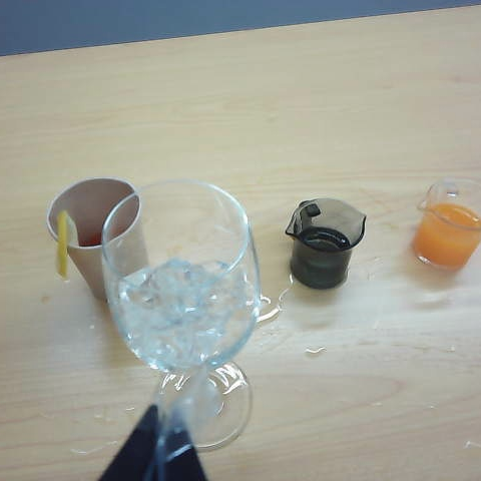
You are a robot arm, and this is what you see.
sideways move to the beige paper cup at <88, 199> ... 0.093 metres left
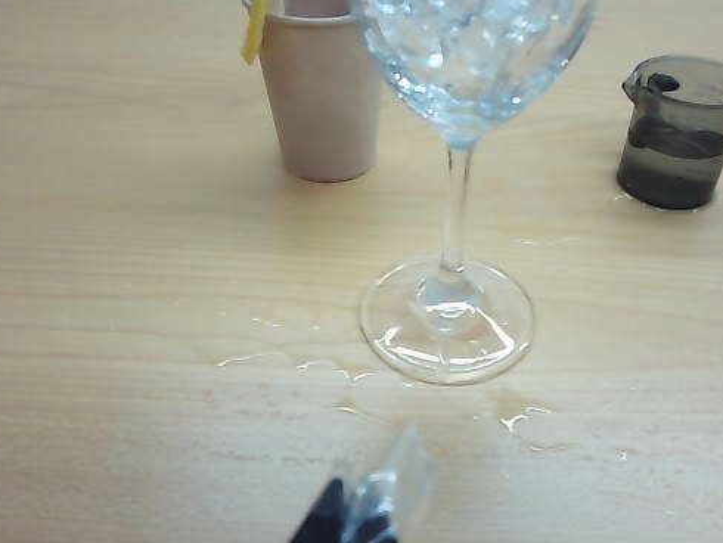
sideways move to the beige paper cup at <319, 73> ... 0.038 metres left
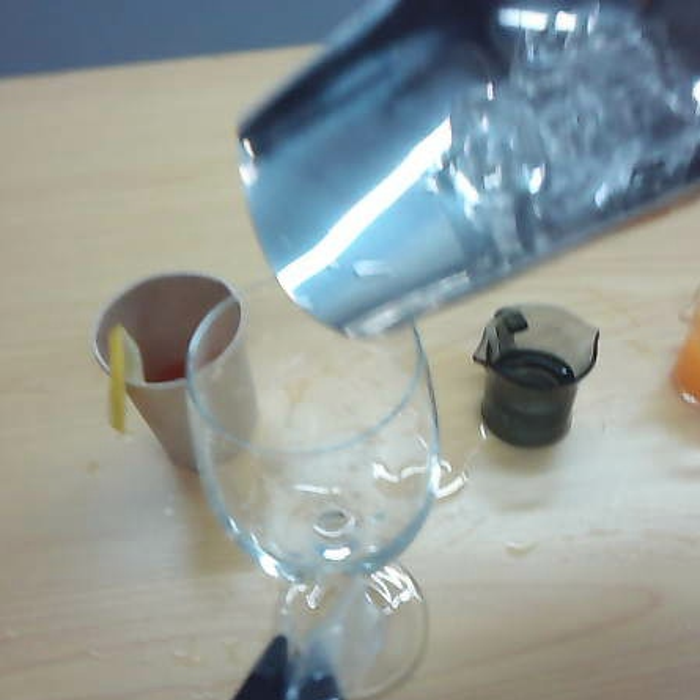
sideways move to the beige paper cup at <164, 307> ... 0.100 metres left
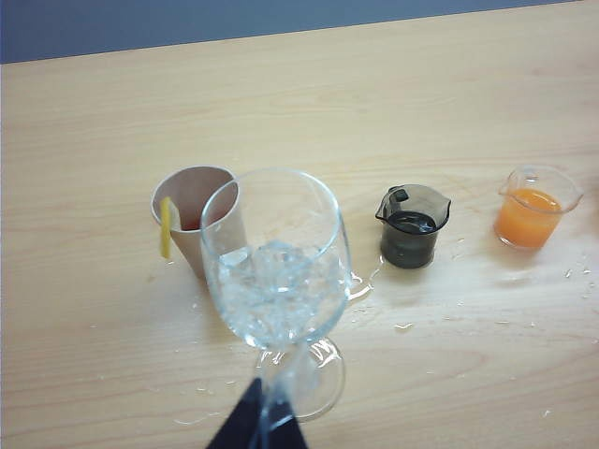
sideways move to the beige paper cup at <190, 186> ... 0.099 metres left
